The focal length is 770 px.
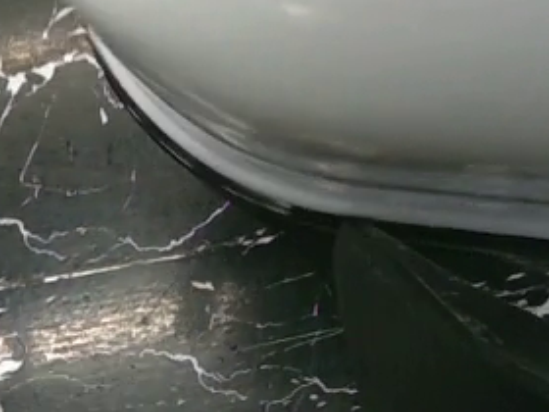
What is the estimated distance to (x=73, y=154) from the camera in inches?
11.89

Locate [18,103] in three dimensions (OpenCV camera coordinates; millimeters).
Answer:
(-105, -42, 303)

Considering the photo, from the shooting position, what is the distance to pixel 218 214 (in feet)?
0.982

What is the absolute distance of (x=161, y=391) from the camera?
11.77 inches

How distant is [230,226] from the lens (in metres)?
0.299

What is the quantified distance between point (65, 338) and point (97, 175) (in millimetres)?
65

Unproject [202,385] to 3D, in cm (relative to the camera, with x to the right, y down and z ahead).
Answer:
(-2.8, 6.8, 29.8)

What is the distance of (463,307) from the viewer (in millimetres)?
104

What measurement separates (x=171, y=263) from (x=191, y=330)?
2.6 cm

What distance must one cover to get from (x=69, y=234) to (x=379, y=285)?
0.668 feet

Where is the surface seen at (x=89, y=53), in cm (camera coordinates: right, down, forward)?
(-7.5, -6.2, 30.3)

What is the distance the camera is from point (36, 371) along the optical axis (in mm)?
301

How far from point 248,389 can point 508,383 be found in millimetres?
226

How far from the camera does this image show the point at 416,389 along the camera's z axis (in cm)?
10.8

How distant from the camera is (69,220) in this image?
0.301 m

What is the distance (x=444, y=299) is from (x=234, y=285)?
19.6 centimetres

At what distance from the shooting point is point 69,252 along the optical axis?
0.301 m
